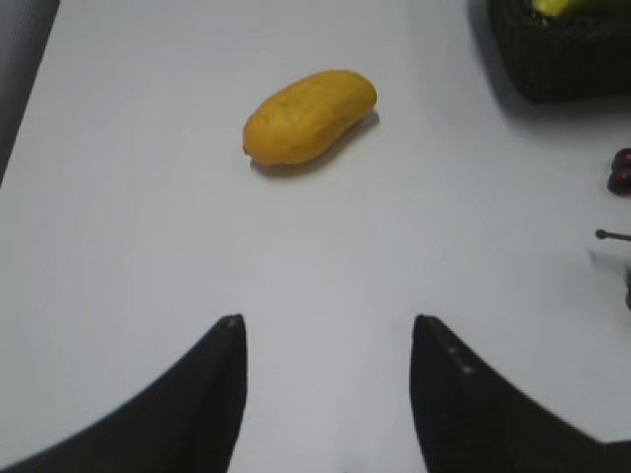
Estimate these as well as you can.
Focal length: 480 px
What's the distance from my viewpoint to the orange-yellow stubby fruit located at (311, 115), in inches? 14.1 inches
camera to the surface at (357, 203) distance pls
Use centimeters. 37.8 centimeters
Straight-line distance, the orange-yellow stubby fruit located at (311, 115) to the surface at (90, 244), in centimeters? 19.8 centimeters
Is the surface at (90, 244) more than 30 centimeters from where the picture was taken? yes
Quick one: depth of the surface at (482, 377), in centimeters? 8.9 centimeters
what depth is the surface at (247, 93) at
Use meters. 0.451 meters
